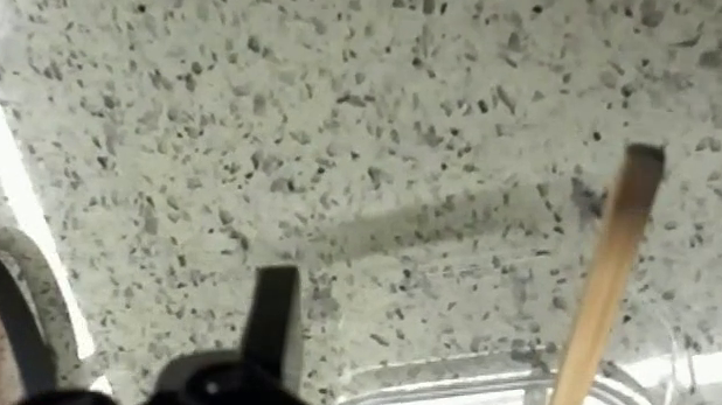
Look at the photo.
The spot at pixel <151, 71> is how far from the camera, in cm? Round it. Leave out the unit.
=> 24
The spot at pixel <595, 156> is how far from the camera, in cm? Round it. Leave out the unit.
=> 22
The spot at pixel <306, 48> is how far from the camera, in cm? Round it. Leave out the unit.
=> 23
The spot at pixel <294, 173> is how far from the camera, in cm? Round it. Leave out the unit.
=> 24
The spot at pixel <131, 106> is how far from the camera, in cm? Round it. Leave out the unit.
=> 25
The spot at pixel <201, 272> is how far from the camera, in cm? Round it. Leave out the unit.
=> 26
